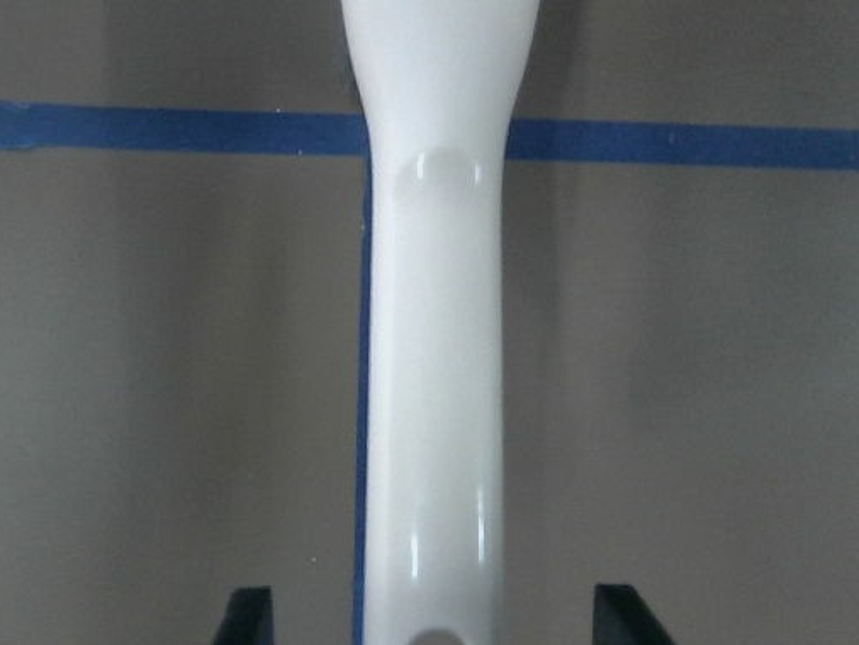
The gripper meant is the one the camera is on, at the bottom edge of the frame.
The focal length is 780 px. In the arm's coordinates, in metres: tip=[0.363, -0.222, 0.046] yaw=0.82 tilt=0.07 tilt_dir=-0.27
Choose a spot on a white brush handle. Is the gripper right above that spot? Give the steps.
White brush handle: pixel (440, 4)
Where the gripper would land: (432, 622)
Gap right in the picture ≈ 0.002 m
Gap up in the picture ≈ 0.121 m
Picture right, in the arm's axes = (cos(yaw), sin(yaw)) = (cos(0.82), sin(0.82)) = (0.682, 0.731)
Picture up, in the arm's axes = (-sin(yaw), cos(yaw)) = (-0.731, 0.682)
Move = gap right × picture right + gap up × picture up = 0.002 × (0.682, 0.731) + 0.121 × (-0.731, 0.682) = (-0.087, 0.084) m
New position = tip + move = (0.363, -0.222) + (-0.087, 0.084) = (0.276, -0.138) m
Distance to move = √((-0.087)² + 0.084²) = 0.121 m
Lined up (within 0.02 m)? 0.121 ≥ 0.02, so no
